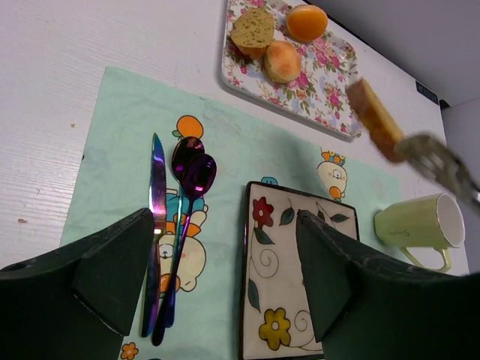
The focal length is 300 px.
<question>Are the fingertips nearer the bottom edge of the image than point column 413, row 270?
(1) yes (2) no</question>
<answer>2</answer>
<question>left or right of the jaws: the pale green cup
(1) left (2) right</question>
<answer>2</answer>
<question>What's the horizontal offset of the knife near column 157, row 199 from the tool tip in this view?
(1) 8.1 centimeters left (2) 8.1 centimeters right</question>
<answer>1</answer>
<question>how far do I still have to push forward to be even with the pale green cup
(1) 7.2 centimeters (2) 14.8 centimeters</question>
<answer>2</answer>
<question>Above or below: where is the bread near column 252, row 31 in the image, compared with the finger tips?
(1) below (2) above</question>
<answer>2</answer>
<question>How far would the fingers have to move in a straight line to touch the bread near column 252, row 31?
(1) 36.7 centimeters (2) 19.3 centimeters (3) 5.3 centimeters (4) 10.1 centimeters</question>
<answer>1</answer>
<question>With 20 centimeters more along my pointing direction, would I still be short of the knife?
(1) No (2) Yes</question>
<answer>1</answer>
